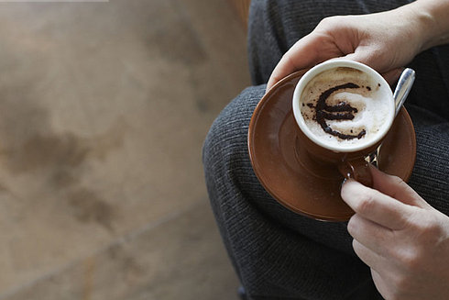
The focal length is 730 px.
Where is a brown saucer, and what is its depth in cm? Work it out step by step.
Pixel: (308, 173)
Endpoints: (247, 144), (410, 173)
Size in the image = sqrt((410 - 247)^2 + (173 - 144)^2) = 166 px
Physical size: about 14.4 cm
Depth = focal length * physical size / size in the image = 730 * 14.4 / 166 = 63.3 cm
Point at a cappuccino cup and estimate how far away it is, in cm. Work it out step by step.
Pixel: (343, 115)
Endpoints: (334, 59), (354, 178)
Size in the image = sqrt((354 - 334)^2 + (178 - 59)^2) = 121 px
Physical size: about 10.0 cm
Depth = focal length * physical size / size in the image = 730 * 10.0 / 121 = 60.3 cm
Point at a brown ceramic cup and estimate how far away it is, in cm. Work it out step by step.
Pixel: (334, 149)
Endpoints: (343, 175), (344, 60)
Size in the image = sqrt((344 - 343)^2 + (175 - 60)^2) = 115 px
Physical size: about 9.4 cm
Depth = focal length * physical size / size in the image = 730 * 9.4 / 115 = 59.7 cm
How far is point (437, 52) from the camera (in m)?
0.721
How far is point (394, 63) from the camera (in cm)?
67.2
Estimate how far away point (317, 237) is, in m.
0.699
